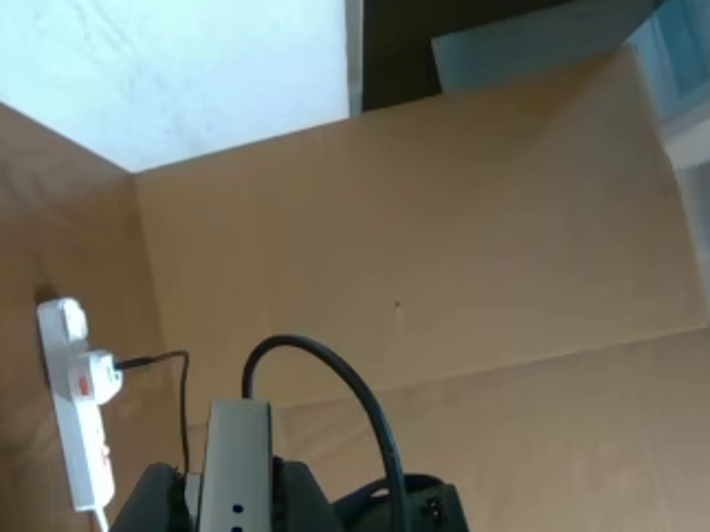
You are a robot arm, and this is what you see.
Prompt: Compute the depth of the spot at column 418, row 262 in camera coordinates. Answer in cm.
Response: 108.8 cm

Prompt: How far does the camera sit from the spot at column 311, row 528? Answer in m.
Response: 0.074 m

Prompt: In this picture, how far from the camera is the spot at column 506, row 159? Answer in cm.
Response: 108.7 cm

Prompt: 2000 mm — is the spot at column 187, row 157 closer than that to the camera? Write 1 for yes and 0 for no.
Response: 1

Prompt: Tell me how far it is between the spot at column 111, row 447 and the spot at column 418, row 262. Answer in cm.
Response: 52.0 cm

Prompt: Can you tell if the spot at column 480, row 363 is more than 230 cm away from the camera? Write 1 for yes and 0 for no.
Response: 0

